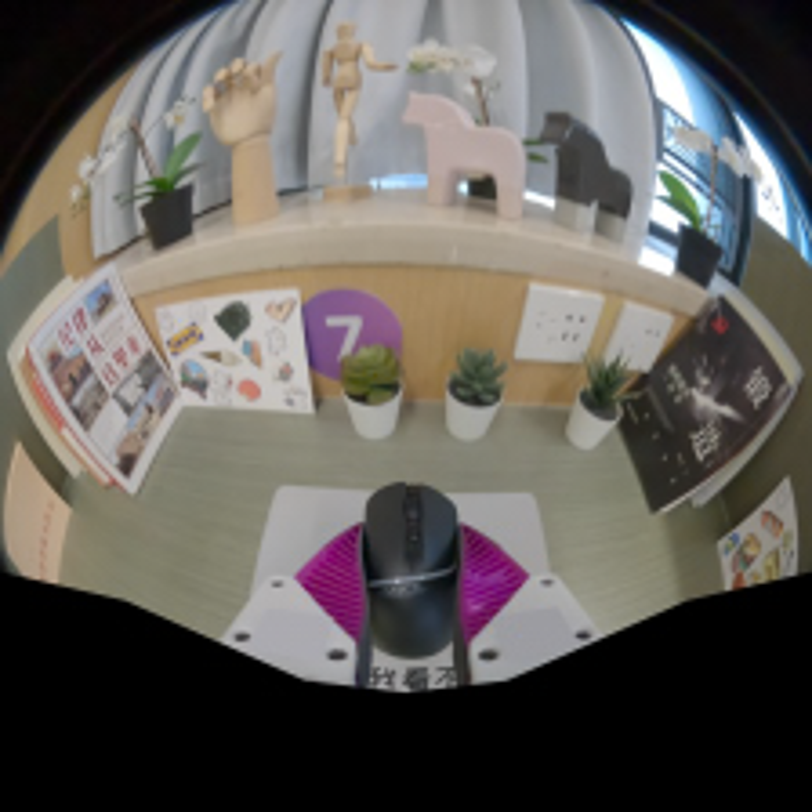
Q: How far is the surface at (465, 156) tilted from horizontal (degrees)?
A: 88°
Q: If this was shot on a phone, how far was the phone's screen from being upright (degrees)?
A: 46°
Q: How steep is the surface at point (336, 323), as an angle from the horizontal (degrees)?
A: 88°
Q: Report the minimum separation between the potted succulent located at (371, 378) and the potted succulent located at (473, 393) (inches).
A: 1.8 in
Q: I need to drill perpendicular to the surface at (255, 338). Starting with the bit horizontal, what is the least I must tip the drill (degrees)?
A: 10°
